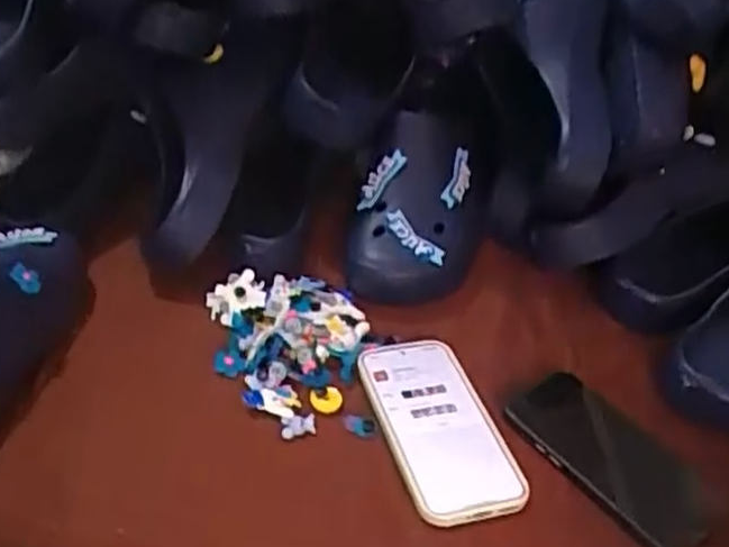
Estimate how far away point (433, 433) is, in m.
0.595
